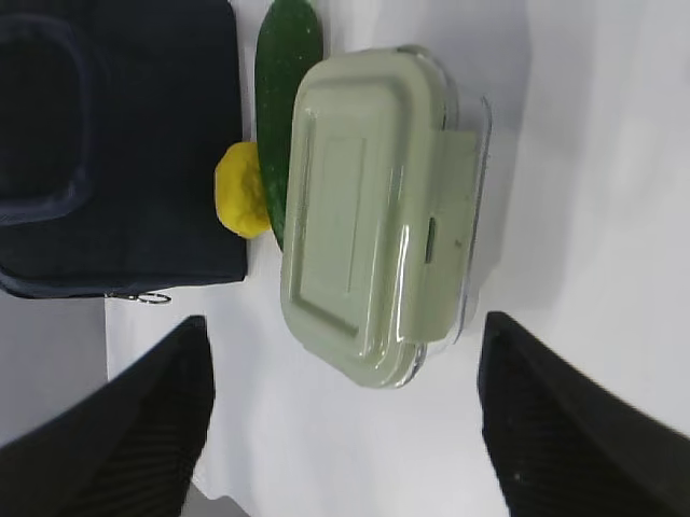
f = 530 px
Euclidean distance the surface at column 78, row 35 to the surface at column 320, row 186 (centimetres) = 18.7
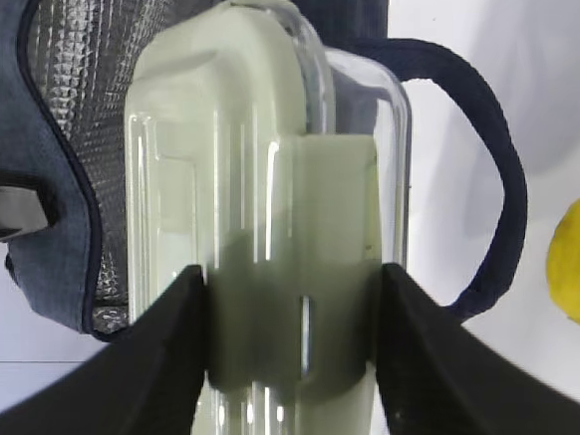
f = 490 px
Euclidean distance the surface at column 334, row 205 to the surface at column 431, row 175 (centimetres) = 32.9
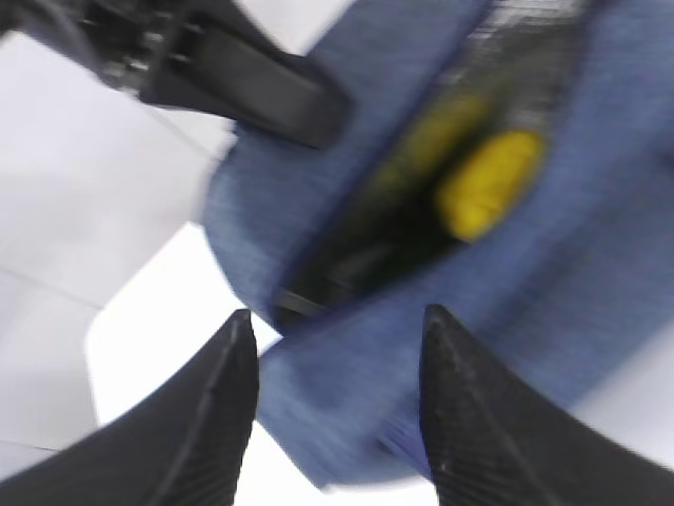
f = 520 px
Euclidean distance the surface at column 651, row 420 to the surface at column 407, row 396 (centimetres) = 16.1
